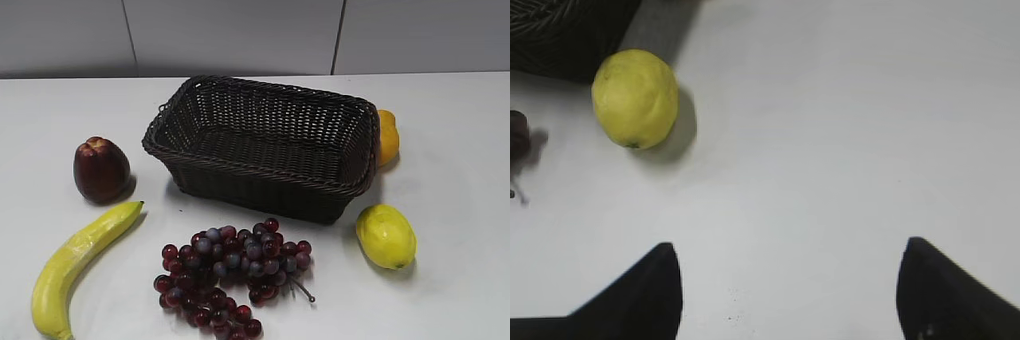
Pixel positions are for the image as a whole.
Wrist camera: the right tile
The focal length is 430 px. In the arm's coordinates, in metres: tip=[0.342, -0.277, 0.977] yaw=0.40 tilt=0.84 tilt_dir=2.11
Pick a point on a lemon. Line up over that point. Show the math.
Lemon: pixel (635, 97)
Going straight down, the gripper lands at: (829, 333)
Gap right in the image ≈ -0.132 m
Gap up in the image ≈ 0.165 m
Image right, in the arm's axes = (cos(yaw), sin(yaw)) = (cos(0.40), sin(0.40)) = (0.921, 0.389)
Image up, in the arm's axes = (-sin(yaw), cos(yaw)) = (-0.389, 0.921)
Move = gap right × image right + gap up × image up = -0.132 × (0.921, 0.389) + 0.165 × (-0.389, 0.921) = (-0.186, 0.101) m
Goal = tip + move = (0.342, -0.277) + (-0.186, 0.101) = (0.156, -0.176) m
Length of the move = √((-0.186)² + 0.101²) = 0.212 m
Lined up to begin with (within 0.02 m)? 0.212 ≥ 0.02, so no
